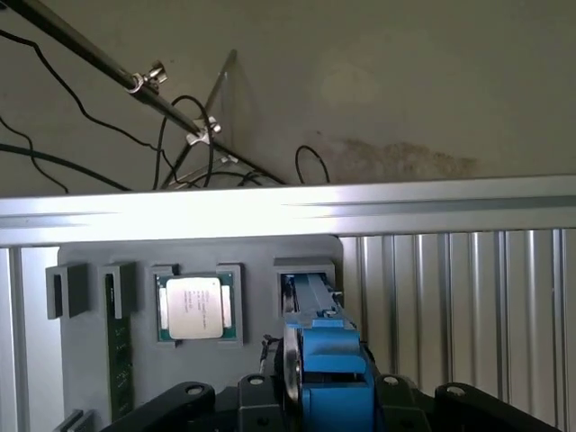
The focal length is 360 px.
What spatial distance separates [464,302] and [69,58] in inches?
52.32

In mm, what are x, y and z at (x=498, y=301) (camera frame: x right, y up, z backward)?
(153, -59, -254)

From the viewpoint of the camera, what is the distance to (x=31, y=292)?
0.26m

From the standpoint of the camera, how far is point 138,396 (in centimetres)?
25.8

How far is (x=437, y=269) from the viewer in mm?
255

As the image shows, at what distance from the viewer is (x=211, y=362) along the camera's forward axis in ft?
0.84

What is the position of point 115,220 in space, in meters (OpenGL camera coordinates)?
(-0.127, 0.000, -0.261)

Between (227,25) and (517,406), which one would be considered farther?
(227,25)

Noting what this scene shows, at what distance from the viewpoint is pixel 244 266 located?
25.3cm

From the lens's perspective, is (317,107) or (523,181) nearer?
(523,181)

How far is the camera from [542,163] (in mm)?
1058

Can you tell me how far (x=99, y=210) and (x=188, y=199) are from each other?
0.222 feet

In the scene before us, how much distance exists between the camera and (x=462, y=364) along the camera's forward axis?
0.26 metres

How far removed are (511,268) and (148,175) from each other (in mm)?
1053

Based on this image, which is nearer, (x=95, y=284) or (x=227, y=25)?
(x=95, y=284)

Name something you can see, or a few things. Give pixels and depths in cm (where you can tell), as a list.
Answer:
- upright disk [292, 364]
- chip [196, 307]: 24.0 cm

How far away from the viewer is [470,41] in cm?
107.4

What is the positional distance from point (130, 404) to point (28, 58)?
1.31 meters
